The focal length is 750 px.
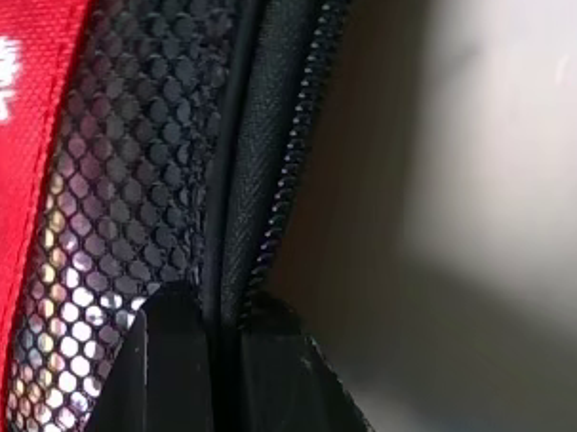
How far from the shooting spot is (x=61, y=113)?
0.418ft

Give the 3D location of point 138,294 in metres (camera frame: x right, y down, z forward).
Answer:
(-0.026, 0.013, 0.126)

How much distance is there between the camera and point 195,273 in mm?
120

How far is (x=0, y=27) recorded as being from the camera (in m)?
0.13

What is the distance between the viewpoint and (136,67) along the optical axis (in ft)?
0.40

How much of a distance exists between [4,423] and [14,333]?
0.02 m

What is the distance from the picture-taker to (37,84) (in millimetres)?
129

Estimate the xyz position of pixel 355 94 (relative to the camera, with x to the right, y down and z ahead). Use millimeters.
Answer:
(10, -20, 128)

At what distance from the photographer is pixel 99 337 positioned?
13.0cm

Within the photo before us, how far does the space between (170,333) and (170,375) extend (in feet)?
0.03

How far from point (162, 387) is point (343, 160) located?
54mm

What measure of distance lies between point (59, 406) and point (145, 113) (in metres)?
0.06

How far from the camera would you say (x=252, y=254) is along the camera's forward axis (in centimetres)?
11.5

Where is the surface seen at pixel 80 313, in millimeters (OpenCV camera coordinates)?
(-37, 17, 131)

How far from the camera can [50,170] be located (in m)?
0.13

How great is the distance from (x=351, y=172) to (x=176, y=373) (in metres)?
0.05

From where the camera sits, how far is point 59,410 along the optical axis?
134mm

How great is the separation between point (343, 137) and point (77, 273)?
2.03 inches
